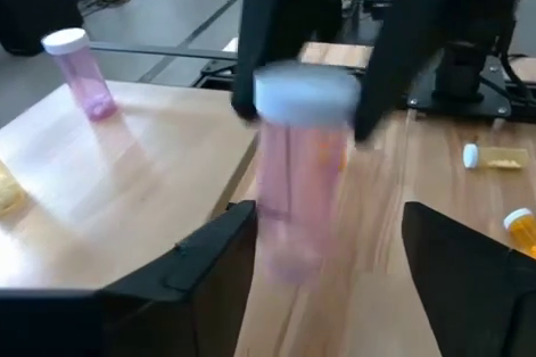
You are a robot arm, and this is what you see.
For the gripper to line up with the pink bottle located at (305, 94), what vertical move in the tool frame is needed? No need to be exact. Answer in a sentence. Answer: In the gripper frame, the vertical correction needed to align with the pink bottle located at (305, 94) is 0.04m up.
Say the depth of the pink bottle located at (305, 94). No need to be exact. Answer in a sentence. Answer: Judging by eye, the pink bottle located at (305, 94) is 0.09m from the camera.
